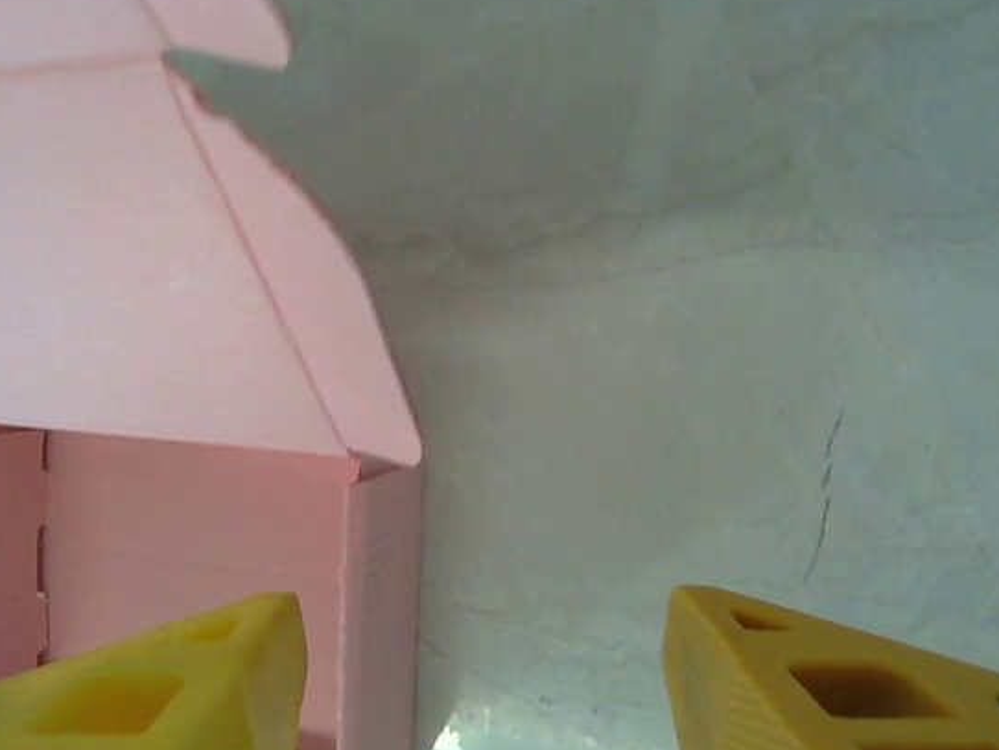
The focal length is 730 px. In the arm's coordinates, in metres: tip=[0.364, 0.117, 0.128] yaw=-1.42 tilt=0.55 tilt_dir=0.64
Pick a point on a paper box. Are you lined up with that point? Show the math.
Paper box: pixel (133, 317)
Where the gripper would land: (594, 489)
Offset right in the picture ≈ -0.096 m
Offset up in the picture ≈ 0.047 m
Picture right, in the arm's axes = (cos(yaw), sin(yaw)) = (cos(-1.42), sin(-1.42)) = (0.150, -0.989)
Picture up, in the arm's axes = (-sin(yaw), cos(yaw)) = (0.989, 0.150)
Move = offset right × picture right + offset up × picture up = -0.096 × (0.150, -0.989) + 0.047 × (0.989, 0.150) = (0.032, 0.102) m
New position = tip + move = (0.364, 0.117) + (0.032, 0.102) = (0.396, 0.219) m
Length of the move = √(0.032² + 0.102²) = 0.107 m
Lined up (within 0.02 m)? 0.107 ≥ 0.02, so no
